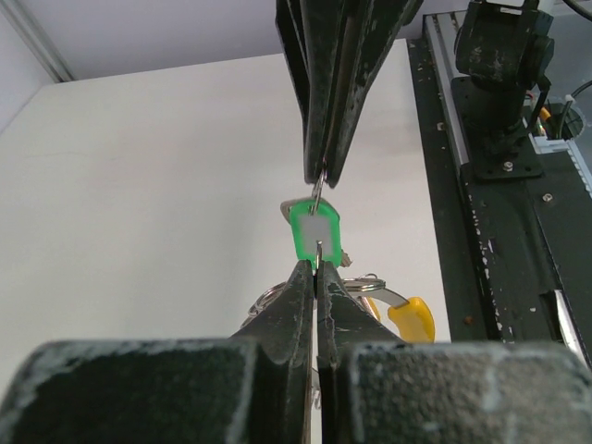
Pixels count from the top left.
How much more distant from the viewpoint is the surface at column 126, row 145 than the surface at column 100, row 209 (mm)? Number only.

81

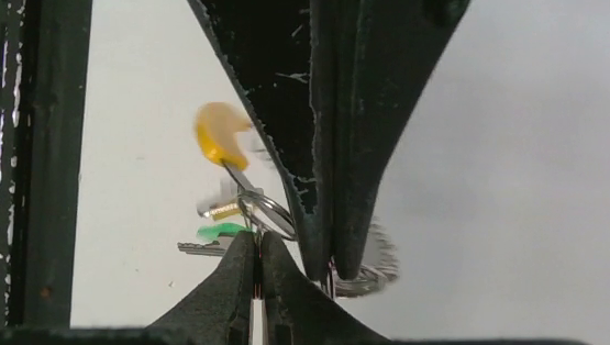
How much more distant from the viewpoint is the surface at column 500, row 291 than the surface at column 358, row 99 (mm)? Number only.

362

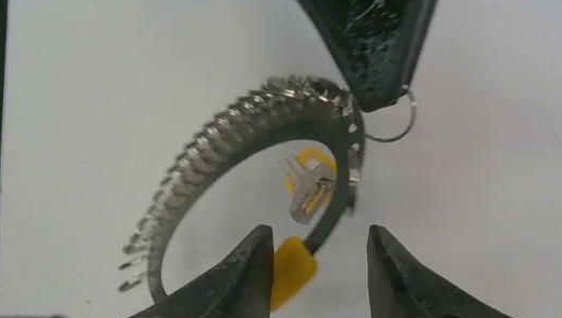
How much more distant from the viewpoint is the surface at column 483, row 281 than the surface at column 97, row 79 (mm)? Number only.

101

